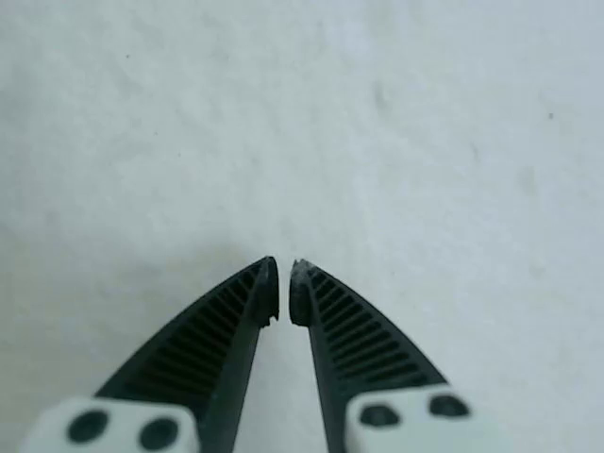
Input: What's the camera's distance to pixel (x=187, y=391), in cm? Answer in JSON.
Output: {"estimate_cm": 8.6}
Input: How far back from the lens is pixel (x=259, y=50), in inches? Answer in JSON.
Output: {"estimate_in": 7.1}
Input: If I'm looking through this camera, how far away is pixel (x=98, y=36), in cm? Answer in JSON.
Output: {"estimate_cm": 16.7}
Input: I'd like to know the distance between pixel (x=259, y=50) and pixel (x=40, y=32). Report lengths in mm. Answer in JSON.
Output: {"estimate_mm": 84}
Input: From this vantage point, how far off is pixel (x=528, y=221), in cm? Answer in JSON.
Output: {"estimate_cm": 19.6}
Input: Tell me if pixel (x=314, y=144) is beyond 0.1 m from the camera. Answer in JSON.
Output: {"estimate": true}
